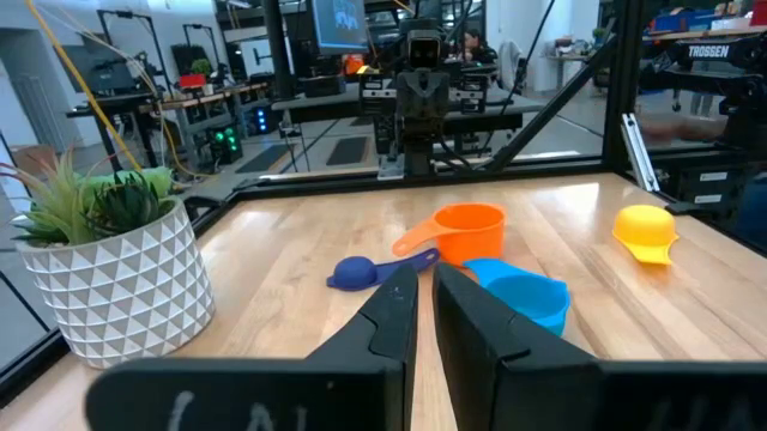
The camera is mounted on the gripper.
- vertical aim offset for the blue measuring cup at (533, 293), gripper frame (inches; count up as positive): -5.0
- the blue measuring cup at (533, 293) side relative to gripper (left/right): right
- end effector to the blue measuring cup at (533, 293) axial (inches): 8.2
